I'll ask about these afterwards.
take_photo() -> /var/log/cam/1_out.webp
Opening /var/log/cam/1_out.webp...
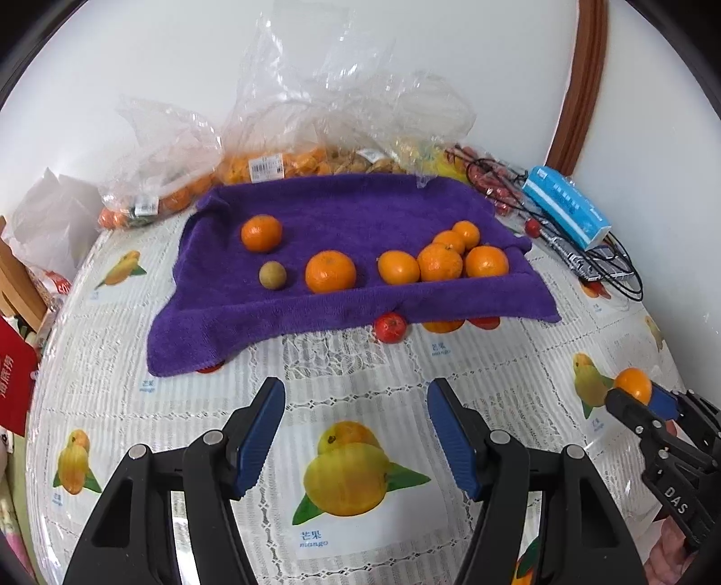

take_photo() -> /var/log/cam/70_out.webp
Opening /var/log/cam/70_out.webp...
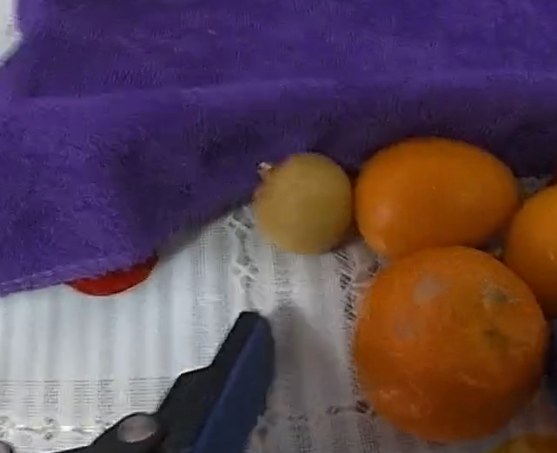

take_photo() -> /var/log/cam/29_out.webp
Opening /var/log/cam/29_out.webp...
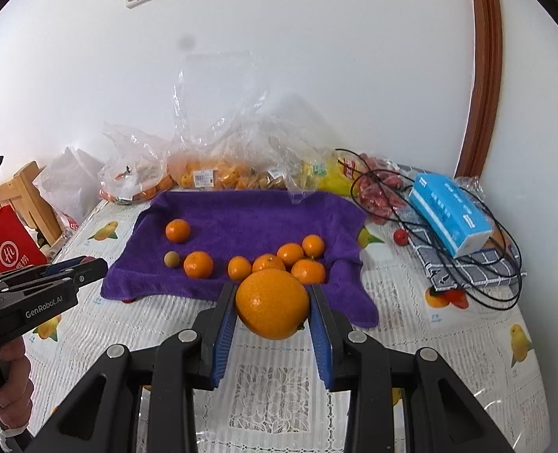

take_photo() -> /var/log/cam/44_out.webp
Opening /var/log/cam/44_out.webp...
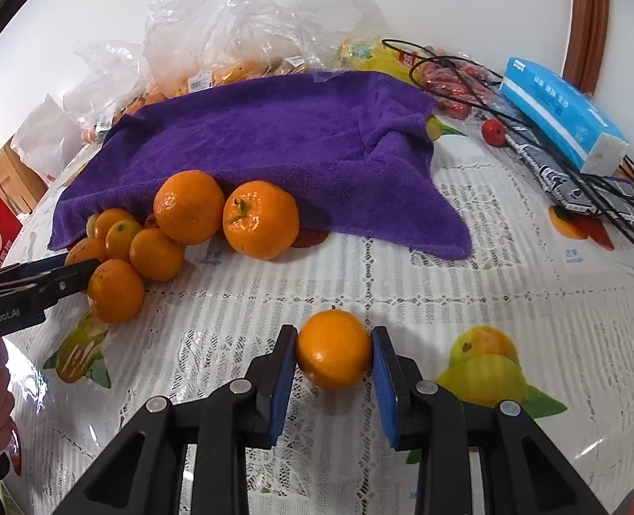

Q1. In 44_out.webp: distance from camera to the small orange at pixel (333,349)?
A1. 100 millimetres

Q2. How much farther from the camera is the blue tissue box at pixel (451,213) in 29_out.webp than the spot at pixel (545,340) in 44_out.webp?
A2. 203 millimetres

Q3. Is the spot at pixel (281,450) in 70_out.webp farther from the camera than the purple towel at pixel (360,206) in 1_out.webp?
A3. nope

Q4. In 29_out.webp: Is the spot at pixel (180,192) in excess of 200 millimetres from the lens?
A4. yep

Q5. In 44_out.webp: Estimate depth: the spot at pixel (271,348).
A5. 131 millimetres

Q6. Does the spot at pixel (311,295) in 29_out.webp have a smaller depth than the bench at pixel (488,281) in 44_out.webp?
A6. yep

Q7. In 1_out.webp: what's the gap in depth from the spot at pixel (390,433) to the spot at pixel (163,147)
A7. 57 millimetres

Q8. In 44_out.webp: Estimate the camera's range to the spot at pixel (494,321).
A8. 123 millimetres

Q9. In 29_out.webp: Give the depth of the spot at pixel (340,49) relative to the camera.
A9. 399 millimetres

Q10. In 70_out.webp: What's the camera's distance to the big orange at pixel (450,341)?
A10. 97 millimetres

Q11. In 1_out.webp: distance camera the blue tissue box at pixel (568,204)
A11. 314 millimetres

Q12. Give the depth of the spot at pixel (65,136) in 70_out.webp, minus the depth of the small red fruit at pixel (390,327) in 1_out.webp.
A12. -87 millimetres

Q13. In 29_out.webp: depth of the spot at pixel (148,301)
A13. 298 millimetres

